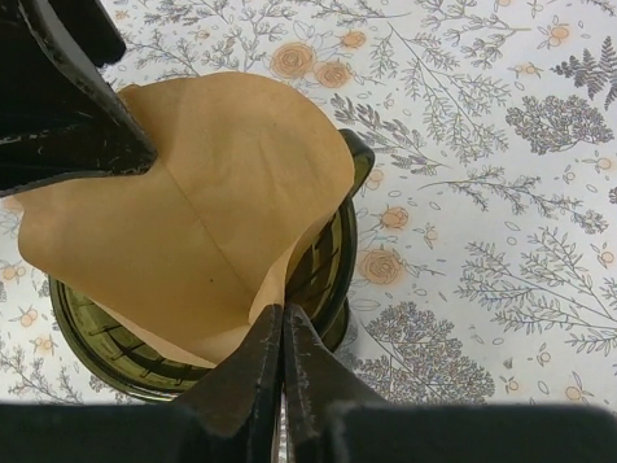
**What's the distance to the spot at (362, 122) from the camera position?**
Roughly 41.9 centimeters.

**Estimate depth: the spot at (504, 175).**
Roughly 38.5 centimeters.

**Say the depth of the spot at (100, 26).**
Roughly 18.6 centimeters.

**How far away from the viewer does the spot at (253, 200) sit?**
Roughly 18.9 centimeters.

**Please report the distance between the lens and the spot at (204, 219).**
Roughly 19.7 centimeters.

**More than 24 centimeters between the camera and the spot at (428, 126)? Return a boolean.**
True

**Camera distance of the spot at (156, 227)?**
Roughly 18.8 centimeters.

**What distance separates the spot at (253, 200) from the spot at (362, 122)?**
Roughly 25.1 centimeters.

